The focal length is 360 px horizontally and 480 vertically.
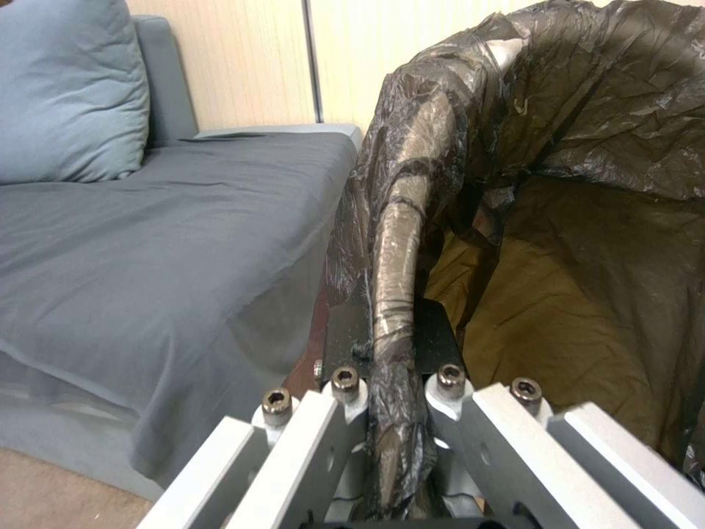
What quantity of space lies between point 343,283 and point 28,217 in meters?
0.867

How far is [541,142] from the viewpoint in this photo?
14.9 cm

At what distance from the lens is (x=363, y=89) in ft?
3.134

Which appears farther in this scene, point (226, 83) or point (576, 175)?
point (226, 83)

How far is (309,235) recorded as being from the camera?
0.635 meters

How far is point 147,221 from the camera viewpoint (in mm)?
634

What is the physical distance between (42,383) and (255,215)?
33.0 cm

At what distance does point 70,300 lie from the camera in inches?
18.44

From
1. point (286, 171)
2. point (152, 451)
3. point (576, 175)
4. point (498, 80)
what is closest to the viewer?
point (498, 80)

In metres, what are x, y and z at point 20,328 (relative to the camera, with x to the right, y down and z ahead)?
(-0.414, 0.055, 0.448)

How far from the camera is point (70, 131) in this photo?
866 millimetres

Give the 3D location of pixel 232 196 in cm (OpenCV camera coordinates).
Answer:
(-22.1, -10.3, 67.6)

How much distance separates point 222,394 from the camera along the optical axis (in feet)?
1.399

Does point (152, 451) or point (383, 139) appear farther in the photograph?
point (152, 451)

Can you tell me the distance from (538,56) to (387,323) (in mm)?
92

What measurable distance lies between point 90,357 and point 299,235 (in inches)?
12.39

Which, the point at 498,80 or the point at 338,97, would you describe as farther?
the point at 338,97

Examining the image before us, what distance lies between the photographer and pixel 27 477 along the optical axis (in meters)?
0.621

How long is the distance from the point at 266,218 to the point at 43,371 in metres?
0.326

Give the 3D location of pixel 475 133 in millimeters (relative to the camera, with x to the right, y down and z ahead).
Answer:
(44, -36, 125)

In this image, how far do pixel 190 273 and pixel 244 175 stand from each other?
31.8 cm

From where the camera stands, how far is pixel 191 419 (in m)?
0.405

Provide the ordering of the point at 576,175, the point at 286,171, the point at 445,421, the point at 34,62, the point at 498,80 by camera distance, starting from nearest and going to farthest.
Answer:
1. the point at 445,421
2. the point at 498,80
3. the point at 576,175
4. the point at 286,171
5. the point at 34,62
